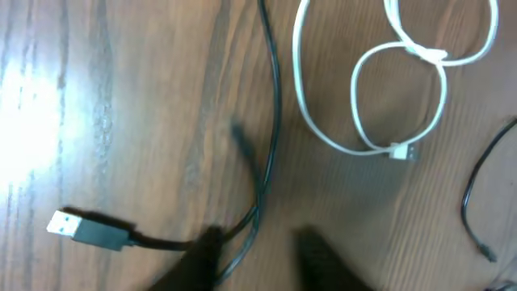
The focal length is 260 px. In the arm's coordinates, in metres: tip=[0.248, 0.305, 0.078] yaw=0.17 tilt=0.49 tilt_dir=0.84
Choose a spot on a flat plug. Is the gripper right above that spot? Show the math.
Flat plug: at (81, 229)
Where the gripper would land: (208, 176)
Error right in the image: about -0.074 m
Error up in the image: about -0.025 m
Image right, in the arm's axes = (cos(yaw), sin(yaw)) = (cos(0.17), sin(0.17)) = (0.986, 0.169)
Image up, in the arm's axes = (-sin(yaw), cos(yaw)) = (-0.169, 0.986)
Move = error right * image right + error up * image up = -0.074 * (0.986, 0.169) + (-0.025) * (-0.169, 0.986) = (-0.069, -0.037) m
Goal = tip + move = (0.248, 0.305) + (-0.069, -0.037) = (0.179, 0.268) m
Length of the move = sqrt((-0.069)^2 + (-0.037)^2) = 0.078 m
Lined up (within 0.02 m)? 0.078 >= 0.02, so no
